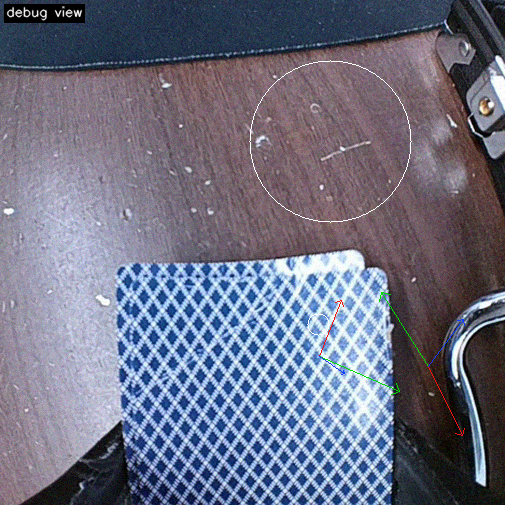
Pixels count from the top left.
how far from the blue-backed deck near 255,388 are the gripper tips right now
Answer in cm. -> 2.7 cm.
